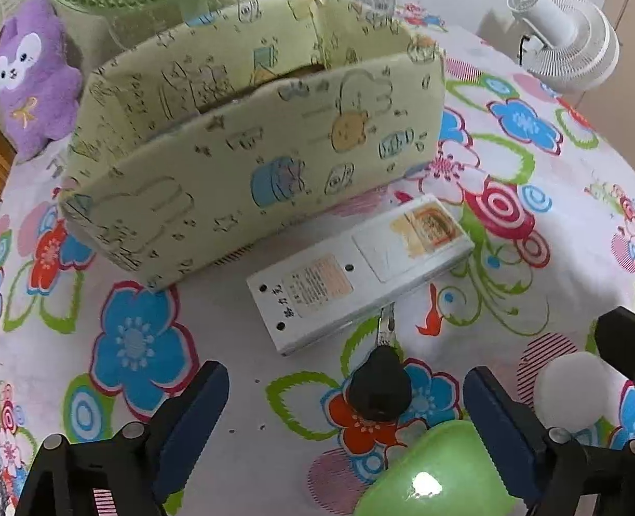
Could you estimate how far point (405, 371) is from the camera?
That's 5.9 inches.
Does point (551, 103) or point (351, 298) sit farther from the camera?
Point (551, 103), I'd say.
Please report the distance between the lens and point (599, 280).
The camera is 6.5 inches from point (599, 280).
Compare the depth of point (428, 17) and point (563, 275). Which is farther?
It's point (428, 17).
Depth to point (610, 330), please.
Somewhere near 2.5 inches.
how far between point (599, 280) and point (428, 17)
The distance is about 17.8 inches.
